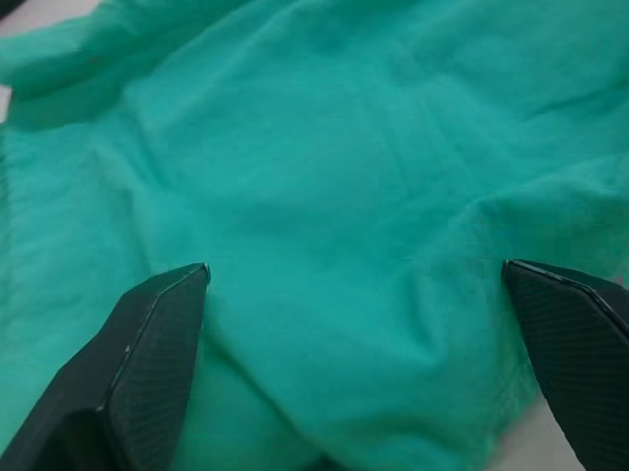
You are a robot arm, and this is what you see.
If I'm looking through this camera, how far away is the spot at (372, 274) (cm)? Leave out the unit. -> 10.6
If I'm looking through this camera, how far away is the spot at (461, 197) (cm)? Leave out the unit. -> 11.0
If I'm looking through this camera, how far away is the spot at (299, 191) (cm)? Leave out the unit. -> 12.1
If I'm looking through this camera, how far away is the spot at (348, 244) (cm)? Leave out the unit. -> 11.2
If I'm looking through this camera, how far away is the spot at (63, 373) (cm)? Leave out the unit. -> 6.0
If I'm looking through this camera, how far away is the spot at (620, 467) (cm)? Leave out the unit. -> 6.4
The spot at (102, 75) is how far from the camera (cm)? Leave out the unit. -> 18.8
